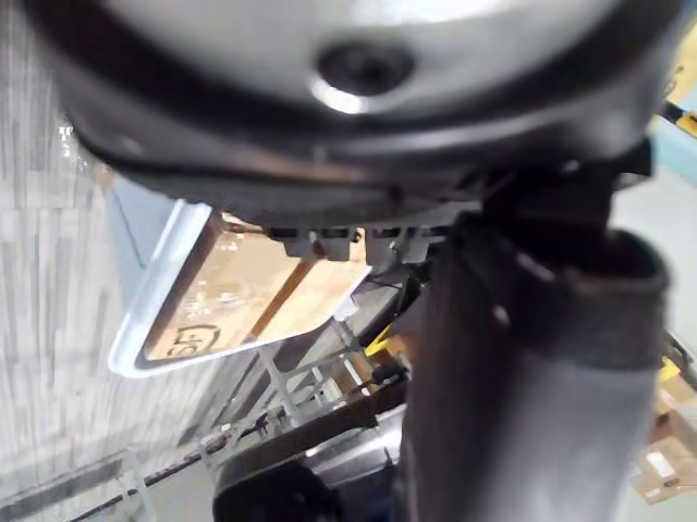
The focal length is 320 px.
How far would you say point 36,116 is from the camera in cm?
62.4

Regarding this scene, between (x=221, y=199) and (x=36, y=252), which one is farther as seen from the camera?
(x=36, y=252)

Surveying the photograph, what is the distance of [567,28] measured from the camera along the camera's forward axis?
0.042 metres

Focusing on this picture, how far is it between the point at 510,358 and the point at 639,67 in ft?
0.135

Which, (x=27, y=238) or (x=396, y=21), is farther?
(x=27, y=238)

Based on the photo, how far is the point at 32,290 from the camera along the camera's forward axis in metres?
0.906

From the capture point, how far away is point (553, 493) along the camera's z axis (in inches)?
1.92

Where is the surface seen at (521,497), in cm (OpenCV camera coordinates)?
(2.5, 3.4, 5.1)

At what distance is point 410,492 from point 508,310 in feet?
0.162

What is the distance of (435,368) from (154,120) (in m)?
0.061

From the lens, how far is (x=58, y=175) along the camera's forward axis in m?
0.728

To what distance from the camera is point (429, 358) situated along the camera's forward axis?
6.2cm

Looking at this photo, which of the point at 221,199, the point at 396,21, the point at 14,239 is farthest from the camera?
the point at 14,239

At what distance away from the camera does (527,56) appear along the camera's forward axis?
4.4 centimetres

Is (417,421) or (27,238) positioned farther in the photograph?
(27,238)

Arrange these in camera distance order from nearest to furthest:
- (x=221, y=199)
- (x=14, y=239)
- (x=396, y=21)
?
(x=396, y=21) < (x=221, y=199) < (x=14, y=239)

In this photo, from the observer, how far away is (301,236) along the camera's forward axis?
0.112 m

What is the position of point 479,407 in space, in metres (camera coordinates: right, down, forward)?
(0.018, 0.020, 0.051)

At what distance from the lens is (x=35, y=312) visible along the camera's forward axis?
0.967m

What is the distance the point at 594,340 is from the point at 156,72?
0.232 feet

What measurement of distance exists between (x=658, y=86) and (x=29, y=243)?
45.41 inches

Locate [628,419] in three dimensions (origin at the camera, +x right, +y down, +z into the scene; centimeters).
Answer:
(3.6, 1.9, 4.4)

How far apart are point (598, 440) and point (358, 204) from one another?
5.5cm
